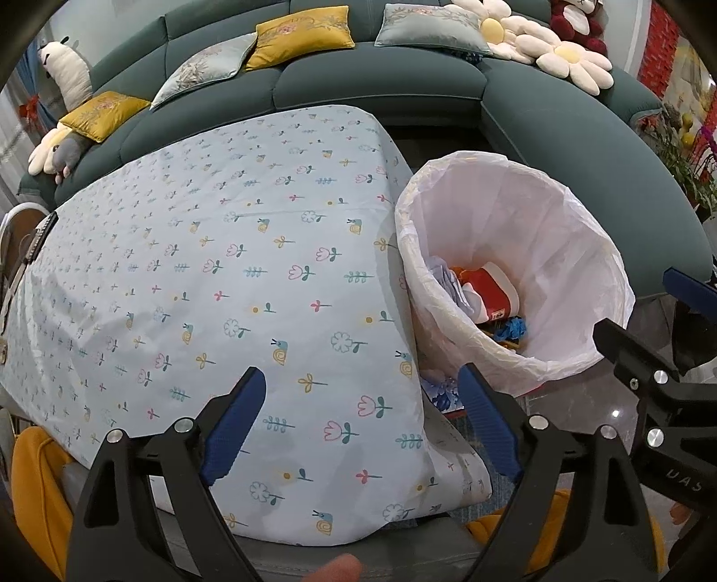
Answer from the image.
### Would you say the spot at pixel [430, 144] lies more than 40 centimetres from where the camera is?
yep

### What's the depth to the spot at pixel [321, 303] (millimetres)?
224 millimetres

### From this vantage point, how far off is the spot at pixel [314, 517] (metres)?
0.144 metres

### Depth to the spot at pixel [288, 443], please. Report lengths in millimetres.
172 millimetres

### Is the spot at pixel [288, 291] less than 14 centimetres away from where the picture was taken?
nope

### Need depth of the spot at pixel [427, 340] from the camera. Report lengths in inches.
9.4 inches

